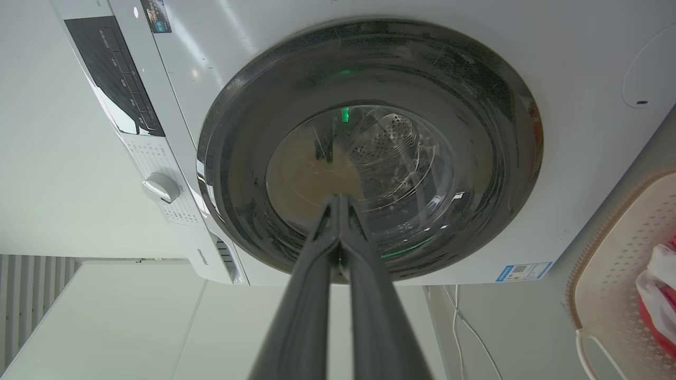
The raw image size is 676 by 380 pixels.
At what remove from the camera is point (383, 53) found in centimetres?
27.4

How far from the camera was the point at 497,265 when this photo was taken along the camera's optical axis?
0.563 metres

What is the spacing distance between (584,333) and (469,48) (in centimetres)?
46.4

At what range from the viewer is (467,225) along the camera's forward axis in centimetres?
44.8

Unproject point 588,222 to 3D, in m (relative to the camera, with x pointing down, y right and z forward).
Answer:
(0.070, 0.512, 0.509)

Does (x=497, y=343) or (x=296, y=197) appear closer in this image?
(x=296, y=197)

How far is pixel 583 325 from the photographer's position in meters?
0.394

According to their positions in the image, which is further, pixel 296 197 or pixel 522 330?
pixel 522 330

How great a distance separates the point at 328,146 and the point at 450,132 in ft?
0.585

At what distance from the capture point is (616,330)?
0.378 metres

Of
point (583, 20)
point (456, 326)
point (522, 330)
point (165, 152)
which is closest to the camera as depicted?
point (583, 20)

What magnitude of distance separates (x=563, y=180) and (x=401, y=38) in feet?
1.241

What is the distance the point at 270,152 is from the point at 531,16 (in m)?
0.352

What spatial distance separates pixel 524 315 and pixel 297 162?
0.769 m

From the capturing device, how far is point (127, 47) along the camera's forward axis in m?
0.338

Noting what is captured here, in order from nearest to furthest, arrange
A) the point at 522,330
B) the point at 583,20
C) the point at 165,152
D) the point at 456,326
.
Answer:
the point at 583,20 < the point at 165,152 < the point at 522,330 < the point at 456,326

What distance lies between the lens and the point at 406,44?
0.276 m

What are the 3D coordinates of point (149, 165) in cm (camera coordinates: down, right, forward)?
(-3.9, -32.4, 45.0)

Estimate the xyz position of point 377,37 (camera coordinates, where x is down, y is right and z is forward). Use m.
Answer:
(-0.161, 0.045, 0.277)

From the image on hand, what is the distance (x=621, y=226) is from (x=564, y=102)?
18.7cm

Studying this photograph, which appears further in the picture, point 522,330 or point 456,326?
point 456,326

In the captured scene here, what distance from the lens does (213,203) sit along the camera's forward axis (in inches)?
16.14

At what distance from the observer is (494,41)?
0.295m
